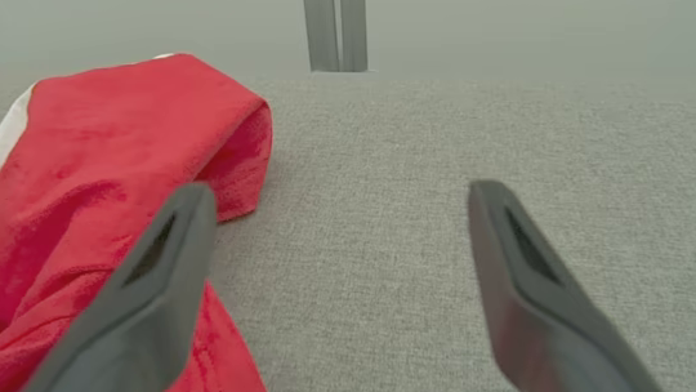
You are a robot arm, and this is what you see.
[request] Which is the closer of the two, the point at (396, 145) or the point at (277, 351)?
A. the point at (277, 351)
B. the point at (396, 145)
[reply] A.
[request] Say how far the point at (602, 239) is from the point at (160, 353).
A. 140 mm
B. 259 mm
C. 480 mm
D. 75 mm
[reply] B.
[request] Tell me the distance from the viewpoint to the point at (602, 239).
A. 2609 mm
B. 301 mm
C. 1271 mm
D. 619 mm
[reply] B.
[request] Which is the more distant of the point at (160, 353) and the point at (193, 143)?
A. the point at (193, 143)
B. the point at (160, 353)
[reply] A.
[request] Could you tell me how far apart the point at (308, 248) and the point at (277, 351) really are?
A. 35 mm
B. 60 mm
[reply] B.
